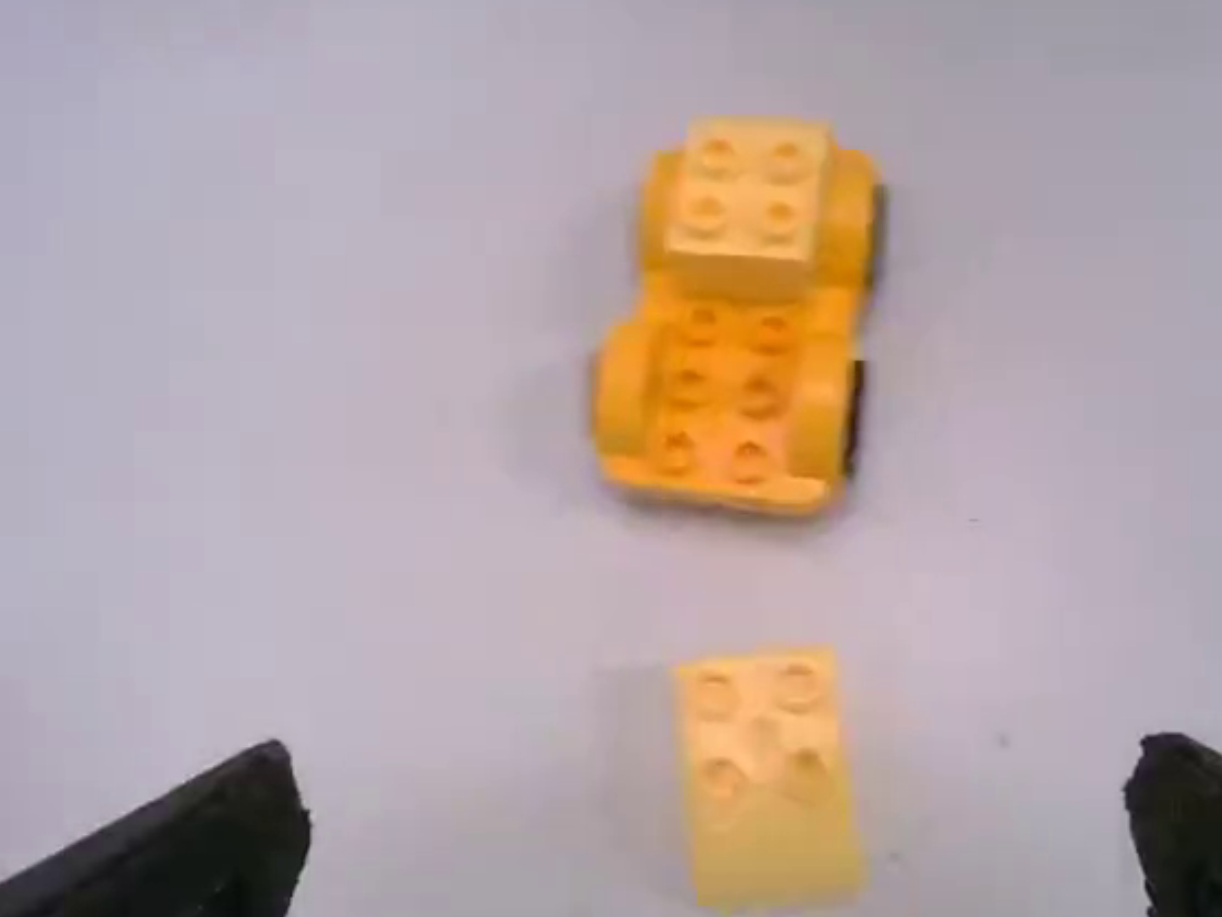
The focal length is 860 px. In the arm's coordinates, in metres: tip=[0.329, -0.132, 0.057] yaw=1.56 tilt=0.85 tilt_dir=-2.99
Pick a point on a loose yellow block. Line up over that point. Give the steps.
Loose yellow block: at (774, 841)
Going straight down, the gripper lands at: (790, 798)
Error right in the picture: about -0.003 m
Error up in the picture: about -0.008 m
Picture right, in the arm's axes = (cos(yaw), sin(yaw)) = (cos(1.56), sin(1.56)) = (0.011, 1.000)
Picture up, in the arm's axes = (-sin(yaw), cos(yaw)) = (-1.000, 0.011)
Move = error right * picture right + error up * picture up = -0.003 * (0.011, 1.000) + (-0.008) * (-1.000, 0.011) = (0.008, -0.003) m
New position = tip + move = (0.329, -0.132) + (0.008, -0.003) = (0.337, -0.135) m
Length of the move = sqrt(0.008^2 + (-0.003)^2) = 0.009 m
Lined up to begin with (within 0.02 m)? 0.009 < 0.02, so yes
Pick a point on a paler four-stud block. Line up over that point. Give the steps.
Paler four-stud block: at (748, 214)
Going straight down, the gripper lands at: (790, 798)
Error right in the picture: about -0.002 m
Error up in the picture: about 0.118 m
Picture right, in the arm's axes = (cos(yaw), sin(yaw)) = (cos(1.56), sin(1.56)) = (0.011, 1.000)
Picture up, in the arm's axes = (-sin(yaw), cos(yaw)) = (-1.000, 0.011)
Move = error right * picture right + error up * picture up = -0.002 * (0.011, 1.000) + 0.118 * (-1.000, 0.011) = (-0.118, -0.001) m
New position = tip + move = (0.329, -0.132) + (-0.118, -0.001) = (0.211, -0.133) m
Length of the move = sqrt((-0.118)^2 + (-0.001)^2) = 0.118 m
Lined up to begin with (within 0.02 m)? 0.118 >= 0.02, so no
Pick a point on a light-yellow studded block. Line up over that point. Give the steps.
Light-yellow studded block: at (746, 260)
Going straight down, the gripper lands at: (790, 798)
Error right in the picture: about -0.003 m
Error up in the picture: about 0.107 m
Picture right, in the arm's axes = (cos(yaw), sin(yaw)) = (cos(1.56), sin(1.56)) = (0.011, 1.000)
Picture up, in the arm's axes = (-sin(yaw), cos(yaw)) = (-1.000, 0.011)
Move = error right * picture right + error up * picture up = -0.003 * (0.011, 1.000) + 0.107 * (-1.000, 0.011) = (-0.107, -0.002) m
New position = tip + move = (0.329, -0.132) + (-0.107, -0.002) = (0.222, -0.134) m
Length of the move = sqrt((-0.107)^2 + (-0.002)^2) = 0.107 m
Lined up to begin with (within 0.02 m)? 0.107 >= 0.02, so no
